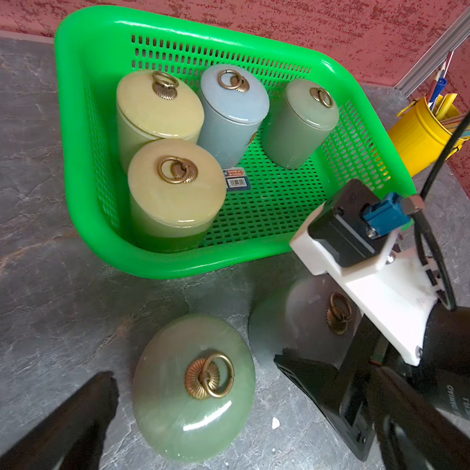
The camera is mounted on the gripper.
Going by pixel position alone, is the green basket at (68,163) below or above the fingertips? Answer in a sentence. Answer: The green basket at (68,163) appears above the fingertips in the photo.
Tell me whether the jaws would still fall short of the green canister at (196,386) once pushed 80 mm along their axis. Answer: No
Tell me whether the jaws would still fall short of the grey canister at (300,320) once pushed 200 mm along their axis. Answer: No
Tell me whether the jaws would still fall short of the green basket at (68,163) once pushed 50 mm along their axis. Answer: Yes
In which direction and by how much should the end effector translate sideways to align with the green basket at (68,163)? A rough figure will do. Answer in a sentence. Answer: The lateral offset of the green basket at (68,163) from the gripper fingertips is 0.12 m to the left.
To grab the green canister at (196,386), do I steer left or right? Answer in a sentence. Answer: In this image, the green canister at (196,386) sits on the gripper's left.
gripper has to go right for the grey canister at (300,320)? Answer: Yes
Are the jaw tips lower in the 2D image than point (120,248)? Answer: Yes.
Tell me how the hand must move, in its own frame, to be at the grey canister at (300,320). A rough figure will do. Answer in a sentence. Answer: In the gripper's own frame, the offset from the fingertips to the grey canister at (300,320) is 0.05 m to the right, 0.07 m down and 0.10 m forward.
